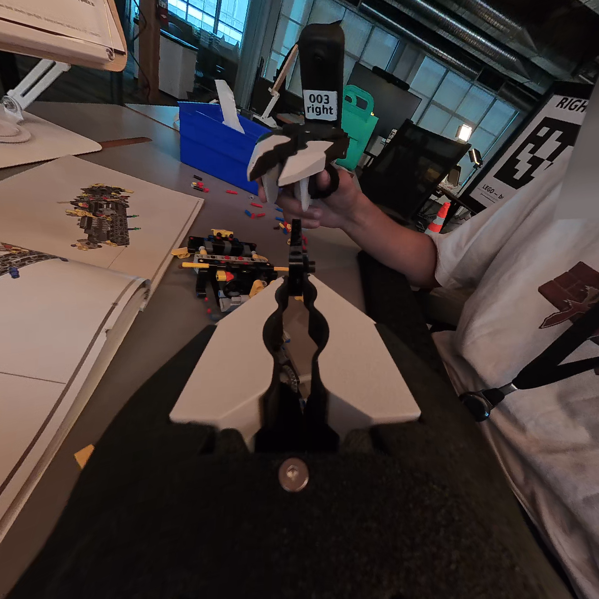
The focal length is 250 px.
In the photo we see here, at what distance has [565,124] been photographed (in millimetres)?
581

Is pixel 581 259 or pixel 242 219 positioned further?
pixel 242 219

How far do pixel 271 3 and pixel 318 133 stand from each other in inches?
285.65

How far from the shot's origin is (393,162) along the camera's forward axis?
4.392 feet

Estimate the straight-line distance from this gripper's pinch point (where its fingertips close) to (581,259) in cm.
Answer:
34.0

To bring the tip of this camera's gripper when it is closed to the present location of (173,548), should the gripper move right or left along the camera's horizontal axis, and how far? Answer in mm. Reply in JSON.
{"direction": "left", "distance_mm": 20}

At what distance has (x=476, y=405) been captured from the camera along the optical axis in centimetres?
28.8

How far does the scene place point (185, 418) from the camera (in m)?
0.064

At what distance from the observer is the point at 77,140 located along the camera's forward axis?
1.357 feet

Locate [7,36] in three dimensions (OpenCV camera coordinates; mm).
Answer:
(-283, -254, 244)

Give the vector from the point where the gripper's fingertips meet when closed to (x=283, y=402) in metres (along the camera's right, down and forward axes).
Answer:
(-0.013, 0.100, 0.057)

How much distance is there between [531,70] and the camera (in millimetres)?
4176

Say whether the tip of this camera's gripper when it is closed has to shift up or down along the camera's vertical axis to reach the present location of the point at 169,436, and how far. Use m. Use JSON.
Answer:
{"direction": "down", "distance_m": 0.047}

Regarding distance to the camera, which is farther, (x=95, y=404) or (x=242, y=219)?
(x=242, y=219)

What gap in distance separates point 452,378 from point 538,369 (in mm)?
128

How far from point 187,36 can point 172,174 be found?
20.675ft

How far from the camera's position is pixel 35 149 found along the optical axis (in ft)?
1.144

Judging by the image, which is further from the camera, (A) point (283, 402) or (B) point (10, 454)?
(A) point (283, 402)

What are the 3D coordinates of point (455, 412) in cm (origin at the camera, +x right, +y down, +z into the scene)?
(4.1, 2.9, 6.5)

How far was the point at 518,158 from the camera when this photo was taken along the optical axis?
663mm

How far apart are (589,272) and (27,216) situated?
59.2 cm

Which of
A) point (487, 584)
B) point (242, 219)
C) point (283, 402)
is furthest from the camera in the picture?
point (242, 219)

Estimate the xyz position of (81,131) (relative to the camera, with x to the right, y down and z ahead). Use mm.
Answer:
(-394, -304, 455)

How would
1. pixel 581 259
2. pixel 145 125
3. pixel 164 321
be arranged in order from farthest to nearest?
pixel 145 125 > pixel 581 259 > pixel 164 321

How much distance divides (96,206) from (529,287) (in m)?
0.542

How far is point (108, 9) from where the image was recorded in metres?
0.360

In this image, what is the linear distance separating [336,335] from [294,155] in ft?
0.634
